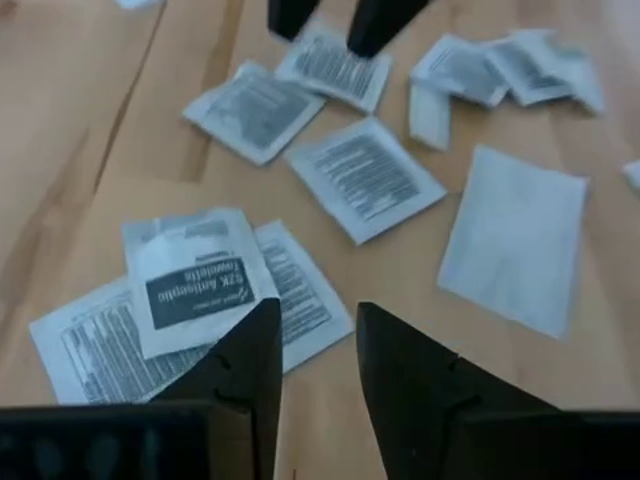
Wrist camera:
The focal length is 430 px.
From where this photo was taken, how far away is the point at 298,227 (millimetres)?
182 millimetres
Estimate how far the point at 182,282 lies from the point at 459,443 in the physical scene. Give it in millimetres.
119 millimetres
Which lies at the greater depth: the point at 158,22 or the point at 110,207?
The point at 158,22
